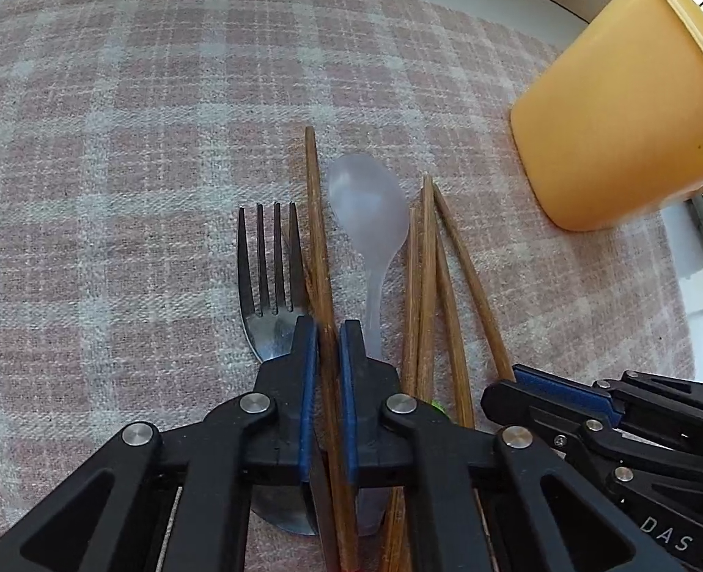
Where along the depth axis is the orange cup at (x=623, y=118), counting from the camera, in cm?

12.7 centimetres

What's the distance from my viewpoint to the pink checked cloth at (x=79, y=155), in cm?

11.1 centimetres

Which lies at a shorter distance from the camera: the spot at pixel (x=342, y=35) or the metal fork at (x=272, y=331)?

The metal fork at (x=272, y=331)

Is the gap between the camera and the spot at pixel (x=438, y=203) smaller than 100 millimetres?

No

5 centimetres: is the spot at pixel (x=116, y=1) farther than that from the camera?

Yes

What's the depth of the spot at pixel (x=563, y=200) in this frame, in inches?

7.1 inches

